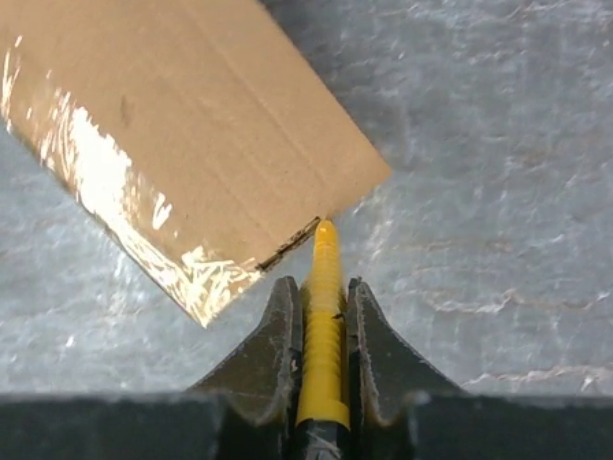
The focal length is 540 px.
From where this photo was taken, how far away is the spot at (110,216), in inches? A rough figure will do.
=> Looks like 7 inches.
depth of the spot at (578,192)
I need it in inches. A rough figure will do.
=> The spot at (578,192) sits about 9 inches away.
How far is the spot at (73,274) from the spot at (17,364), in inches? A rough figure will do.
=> Approximately 2 inches.
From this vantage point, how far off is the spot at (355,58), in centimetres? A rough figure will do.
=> Approximately 23 centimetres.
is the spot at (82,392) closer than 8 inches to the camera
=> No.
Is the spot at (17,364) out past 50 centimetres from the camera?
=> No.
